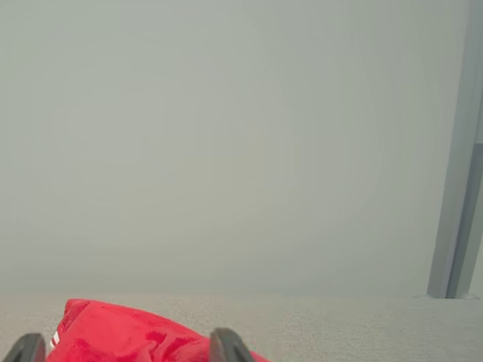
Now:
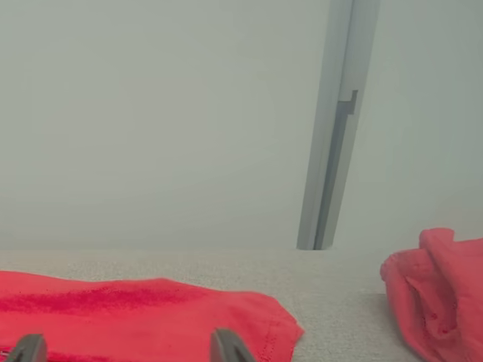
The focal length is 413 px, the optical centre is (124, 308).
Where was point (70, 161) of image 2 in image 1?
[188, 208]
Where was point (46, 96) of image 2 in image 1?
[170, 150]
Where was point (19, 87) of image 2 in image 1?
[145, 144]
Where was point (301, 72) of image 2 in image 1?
[433, 117]
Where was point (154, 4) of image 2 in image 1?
[279, 63]
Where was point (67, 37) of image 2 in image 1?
[192, 98]
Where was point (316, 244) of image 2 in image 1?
[450, 290]
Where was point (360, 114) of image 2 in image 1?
out of view
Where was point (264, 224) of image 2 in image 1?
[390, 268]
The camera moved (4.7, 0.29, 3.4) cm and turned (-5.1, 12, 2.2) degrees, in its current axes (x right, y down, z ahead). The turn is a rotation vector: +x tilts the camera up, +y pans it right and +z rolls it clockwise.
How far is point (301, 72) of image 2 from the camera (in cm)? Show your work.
In image 1: (433, 117)
Lens distortion: too large to triangulate
Depth: about 61.0 cm
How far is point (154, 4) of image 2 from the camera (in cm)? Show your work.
In image 1: (279, 63)
Lens distortion: too large to triangulate
Depth: about 59.3 cm
